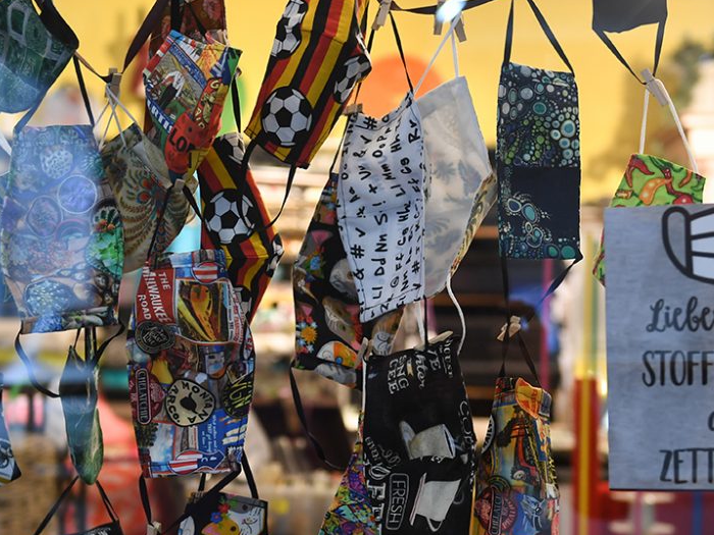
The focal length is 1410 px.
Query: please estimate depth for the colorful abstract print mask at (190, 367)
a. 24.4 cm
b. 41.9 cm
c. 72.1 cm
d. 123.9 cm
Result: d.
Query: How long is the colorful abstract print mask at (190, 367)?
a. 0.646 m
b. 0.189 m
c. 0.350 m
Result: b.
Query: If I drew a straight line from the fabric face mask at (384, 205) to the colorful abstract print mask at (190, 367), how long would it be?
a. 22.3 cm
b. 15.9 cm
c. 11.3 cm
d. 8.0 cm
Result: a.
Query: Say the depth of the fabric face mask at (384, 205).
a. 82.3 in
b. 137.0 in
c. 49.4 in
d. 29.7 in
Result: c.
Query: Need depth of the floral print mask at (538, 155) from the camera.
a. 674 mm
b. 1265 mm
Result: b.
